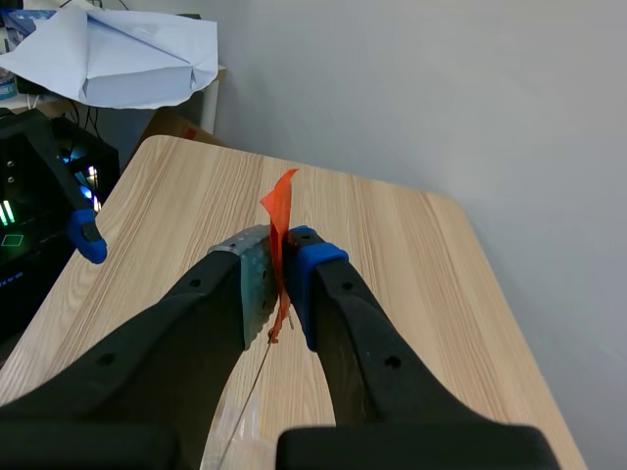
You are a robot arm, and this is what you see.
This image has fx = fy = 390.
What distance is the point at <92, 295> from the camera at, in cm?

41 cm.

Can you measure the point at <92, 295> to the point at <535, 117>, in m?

0.68 m.

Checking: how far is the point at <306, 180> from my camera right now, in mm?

679 mm.

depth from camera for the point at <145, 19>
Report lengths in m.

0.75 m.

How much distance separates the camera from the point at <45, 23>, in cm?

64 cm.

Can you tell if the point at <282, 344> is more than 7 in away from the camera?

Yes.

